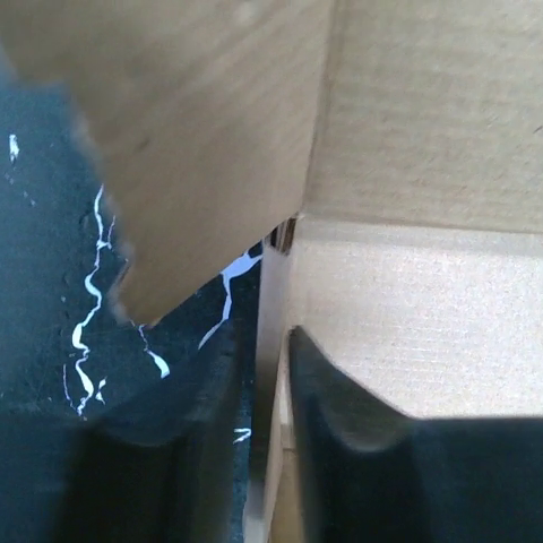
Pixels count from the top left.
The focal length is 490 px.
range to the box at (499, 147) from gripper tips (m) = 0.090
